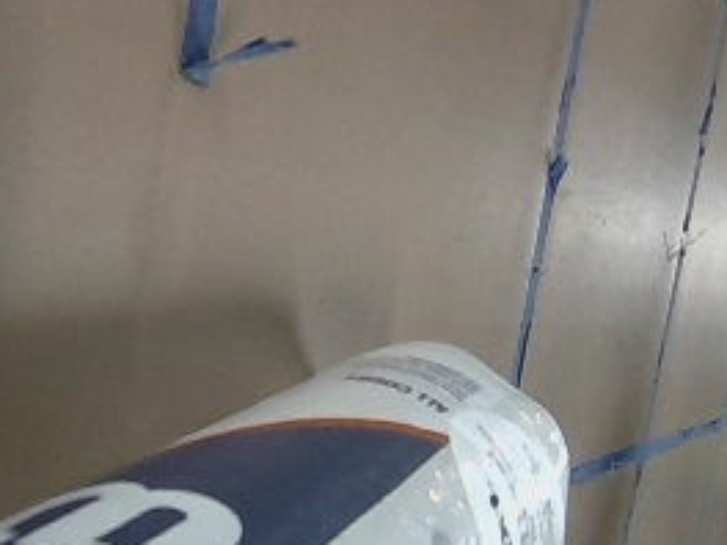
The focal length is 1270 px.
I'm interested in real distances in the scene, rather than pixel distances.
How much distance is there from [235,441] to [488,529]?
53mm

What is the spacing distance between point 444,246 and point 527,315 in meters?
0.094

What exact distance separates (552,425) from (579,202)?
23.7cm

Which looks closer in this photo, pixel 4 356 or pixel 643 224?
pixel 4 356

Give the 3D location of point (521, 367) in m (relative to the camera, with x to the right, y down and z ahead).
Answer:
(0.059, 0.036, 0.483)

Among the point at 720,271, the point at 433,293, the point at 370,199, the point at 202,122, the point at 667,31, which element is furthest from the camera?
the point at 720,271

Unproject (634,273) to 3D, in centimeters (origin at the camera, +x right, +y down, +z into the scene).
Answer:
(12.5, 0.1, 61.2)

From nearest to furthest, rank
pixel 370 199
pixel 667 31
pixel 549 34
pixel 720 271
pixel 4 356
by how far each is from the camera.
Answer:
pixel 4 356 < pixel 370 199 < pixel 549 34 < pixel 667 31 < pixel 720 271

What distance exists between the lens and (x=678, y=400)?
0.753 metres

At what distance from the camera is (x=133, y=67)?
0.240 m

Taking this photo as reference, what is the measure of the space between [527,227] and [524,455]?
211 mm

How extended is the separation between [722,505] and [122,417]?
802mm

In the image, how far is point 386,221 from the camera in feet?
1.159

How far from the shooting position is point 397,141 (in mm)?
352

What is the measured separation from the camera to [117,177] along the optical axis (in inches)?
9.46

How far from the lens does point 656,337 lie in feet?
2.226

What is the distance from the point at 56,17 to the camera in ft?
0.715

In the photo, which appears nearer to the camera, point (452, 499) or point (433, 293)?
point (452, 499)

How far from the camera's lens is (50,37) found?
21.7 centimetres

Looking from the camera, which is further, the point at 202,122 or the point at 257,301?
the point at 257,301

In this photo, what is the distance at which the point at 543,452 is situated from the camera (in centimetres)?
27.0

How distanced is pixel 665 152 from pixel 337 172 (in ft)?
1.086

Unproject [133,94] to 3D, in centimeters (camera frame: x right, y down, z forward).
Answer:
(-4.3, -3.4, 24.1)
